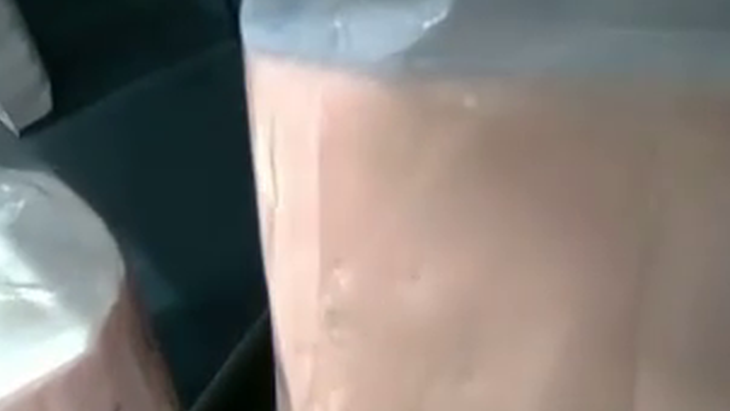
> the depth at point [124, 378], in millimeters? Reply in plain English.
Seen from the camera, point [124, 378] lies at a depth of 211 millimeters.
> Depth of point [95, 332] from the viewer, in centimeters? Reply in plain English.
From the lens, point [95, 332] is about 19.5 centimeters away.
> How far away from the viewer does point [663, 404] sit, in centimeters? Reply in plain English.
From the viewpoint of this photo, point [663, 404] is 6.2 centimeters away.
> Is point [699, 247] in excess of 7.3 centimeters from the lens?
No.
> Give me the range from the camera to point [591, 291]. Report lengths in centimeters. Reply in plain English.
In camera coordinates, point [591, 291] has a depth of 6.0 centimeters.
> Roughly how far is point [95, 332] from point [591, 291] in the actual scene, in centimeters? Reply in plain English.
Measured point to point, point [95, 332] and point [591, 291] are 15.8 centimeters apart.
